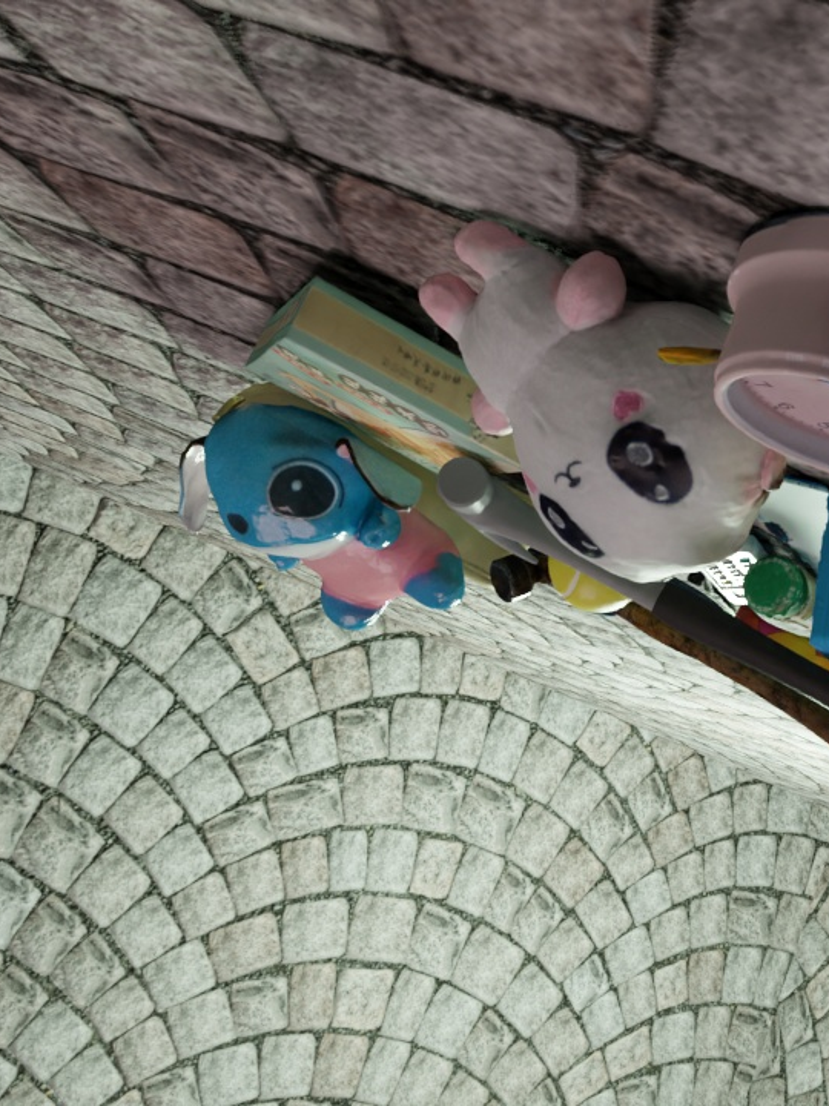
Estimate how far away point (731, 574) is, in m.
0.996
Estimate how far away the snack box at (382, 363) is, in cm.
80.4
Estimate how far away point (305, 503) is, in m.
0.876
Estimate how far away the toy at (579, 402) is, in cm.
60.9
